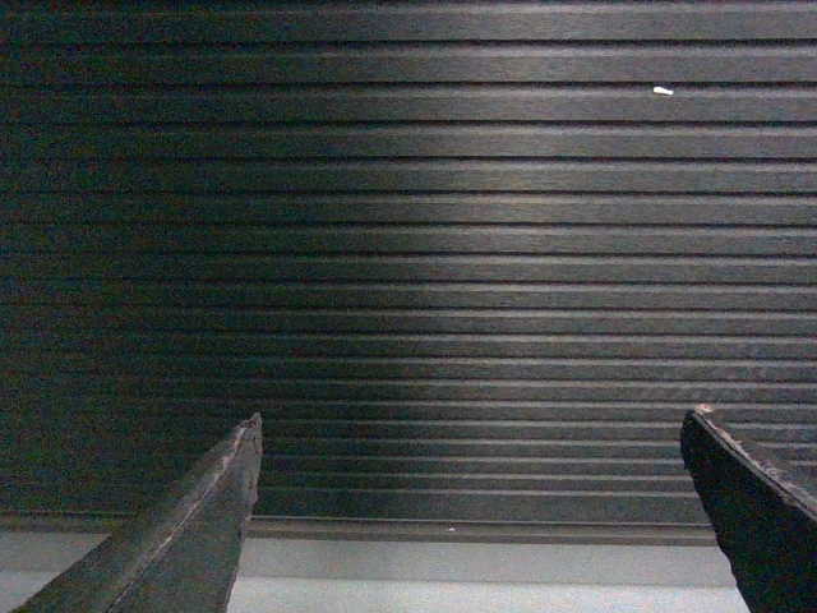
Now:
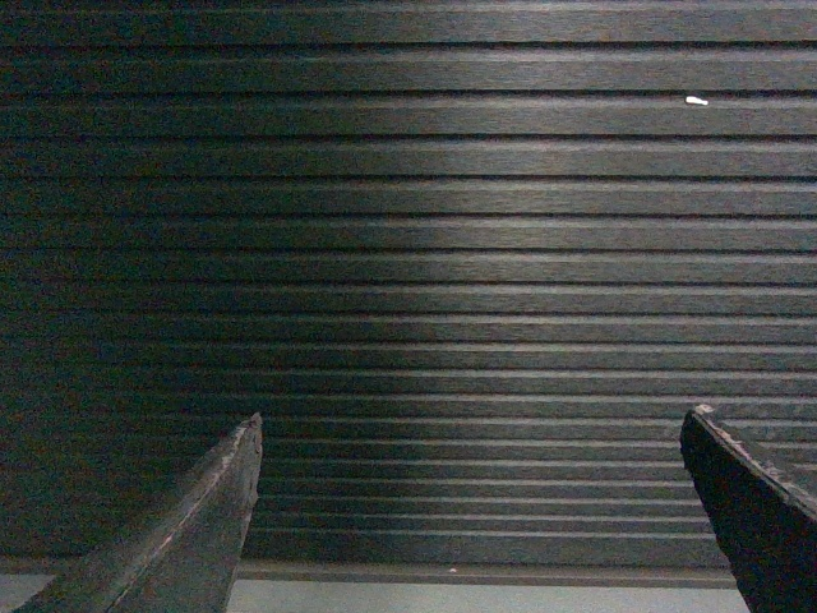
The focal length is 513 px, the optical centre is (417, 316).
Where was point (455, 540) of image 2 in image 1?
[453, 502]
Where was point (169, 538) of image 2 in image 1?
on the gripper
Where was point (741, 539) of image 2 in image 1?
on the gripper
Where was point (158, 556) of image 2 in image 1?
on the gripper
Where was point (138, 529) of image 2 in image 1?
on the gripper
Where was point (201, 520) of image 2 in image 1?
on the gripper
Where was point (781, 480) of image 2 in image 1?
on the gripper
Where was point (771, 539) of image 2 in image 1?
on the gripper
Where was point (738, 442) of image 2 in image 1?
on the gripper
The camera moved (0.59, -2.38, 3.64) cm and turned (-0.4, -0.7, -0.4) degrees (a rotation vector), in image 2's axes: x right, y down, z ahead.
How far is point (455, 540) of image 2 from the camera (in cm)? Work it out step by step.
In image 1: (453, 502)
Lens distortion: small
Without the rotation = (453, 502) rotated by (0.4, 0.7, 0.4) degrees = (458, 498)
Disparity in y = 498 - 540 = -42 px
Pixels from centre = 498 - 316 = 182 px
Depth = (focal length × move down - pixels from centre × move ahead) / disparity = (513 × (-2.38) - 182 × 3.64) / (-42) = (-1220.94 - 662.48) / (-42) = -1883.42 / (-42) = 44.8 cm
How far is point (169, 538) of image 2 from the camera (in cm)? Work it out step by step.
In image 1: it moves with the camera, so can't triangulate
Depth ≈ 7.0 cm
